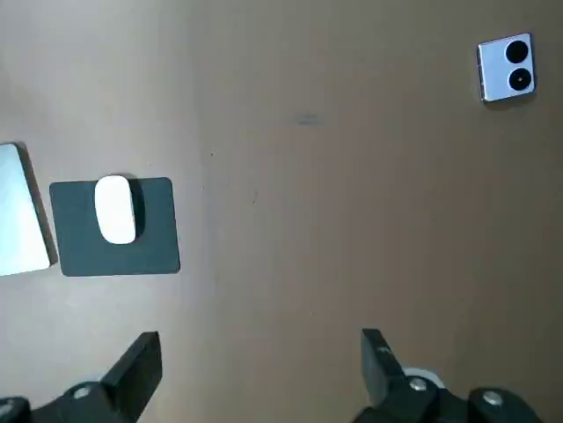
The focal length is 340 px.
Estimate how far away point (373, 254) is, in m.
0.569
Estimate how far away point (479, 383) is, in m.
0.602
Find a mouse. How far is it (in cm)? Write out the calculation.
Position in the image: (115, 209)
Edges: (109, 175), (119, 243)
Size in pixels = √((119 − 109)² + (243 − 175)²) = 69 px
Real size ≈ 11.3 cm
Depth = focal length × real size / size in pixels = 340 × 11.3 / 69 = 55.7 cm
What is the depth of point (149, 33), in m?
0.523
